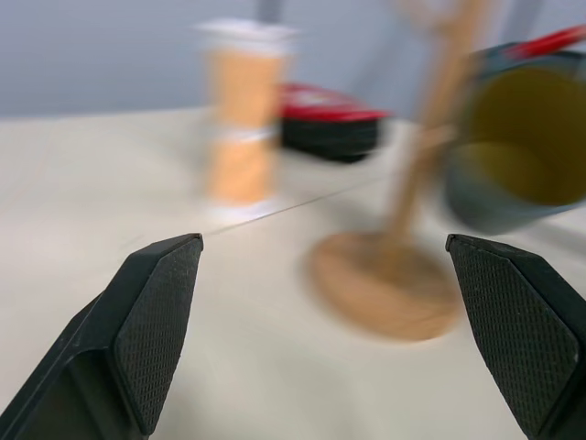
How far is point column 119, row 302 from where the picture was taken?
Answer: In this image, the depth of point column 119, row 302 is roughly 64 millimeters.
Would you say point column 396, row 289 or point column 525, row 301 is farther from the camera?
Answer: Ranking point column 396, row 289 and point column 525, row 301 by depth, the farther comes out as point column 396, row 289.
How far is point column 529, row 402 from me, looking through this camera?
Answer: In camera coordinates, point column 529, row 402 has a depth of 68 millimeters.
